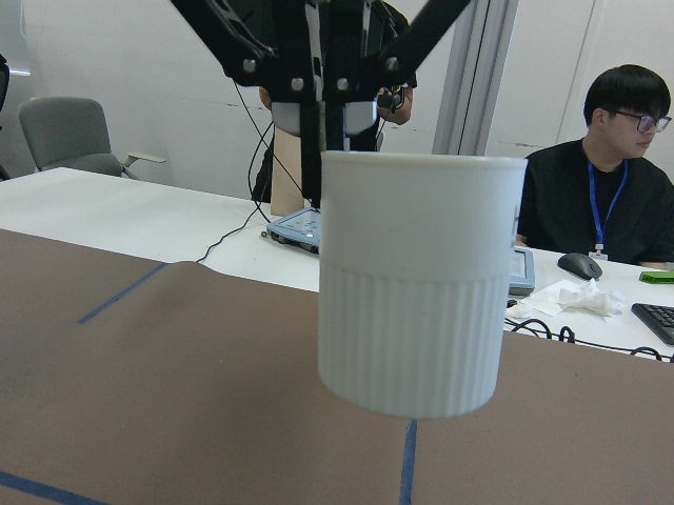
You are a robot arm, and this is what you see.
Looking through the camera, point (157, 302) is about 63.9 centimetres away.
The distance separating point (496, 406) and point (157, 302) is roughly 43.4 centimetres.
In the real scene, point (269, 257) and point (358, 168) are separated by 91.3 centimetres, point to point.
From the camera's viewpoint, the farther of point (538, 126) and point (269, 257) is point (538, 126).
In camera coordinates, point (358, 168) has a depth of 17.2 centimetres.
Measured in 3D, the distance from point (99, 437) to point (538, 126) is 236.4 centimetres.
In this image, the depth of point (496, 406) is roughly 51.5 centimetres.
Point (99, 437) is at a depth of 41.9 centimetres.
